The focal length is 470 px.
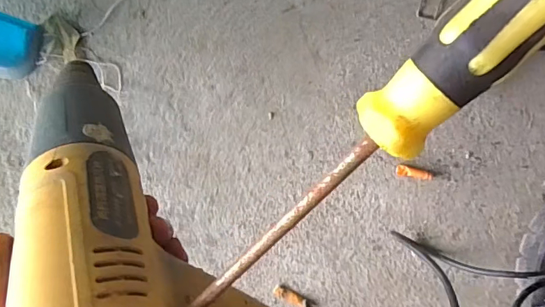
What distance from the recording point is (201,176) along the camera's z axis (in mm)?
499

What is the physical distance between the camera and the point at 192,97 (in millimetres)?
492

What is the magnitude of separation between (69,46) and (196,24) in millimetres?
139

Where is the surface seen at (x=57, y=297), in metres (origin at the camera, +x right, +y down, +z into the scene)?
(-0.088, 0.059, 0.192)

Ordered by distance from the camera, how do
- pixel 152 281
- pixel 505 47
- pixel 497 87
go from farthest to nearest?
pixel 497 87 → pixel 152 281 → pixel 505 47

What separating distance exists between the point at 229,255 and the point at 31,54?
300 mm

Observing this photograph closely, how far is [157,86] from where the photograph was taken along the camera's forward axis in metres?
0.49

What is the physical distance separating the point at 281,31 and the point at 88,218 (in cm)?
30.8

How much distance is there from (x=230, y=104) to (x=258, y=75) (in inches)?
1.66

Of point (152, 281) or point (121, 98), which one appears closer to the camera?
point (152, 281)

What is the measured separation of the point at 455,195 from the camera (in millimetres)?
467

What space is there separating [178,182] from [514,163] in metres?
0.34

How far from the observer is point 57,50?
19.72 inches

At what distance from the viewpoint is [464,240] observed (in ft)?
1.54

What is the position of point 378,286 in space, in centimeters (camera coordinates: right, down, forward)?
(10.9, 13.7, 48.5)

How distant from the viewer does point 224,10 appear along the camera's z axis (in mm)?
480

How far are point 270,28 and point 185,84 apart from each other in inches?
4.15

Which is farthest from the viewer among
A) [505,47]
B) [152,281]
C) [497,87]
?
[497,87]

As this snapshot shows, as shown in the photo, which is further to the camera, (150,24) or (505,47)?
(150,24)

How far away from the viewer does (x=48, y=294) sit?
0.19m

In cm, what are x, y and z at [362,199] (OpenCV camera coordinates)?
(9.2, 4.7, 47.9)

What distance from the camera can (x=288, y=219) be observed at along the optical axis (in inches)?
7.02

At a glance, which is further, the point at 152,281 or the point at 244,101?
the point at 244,101
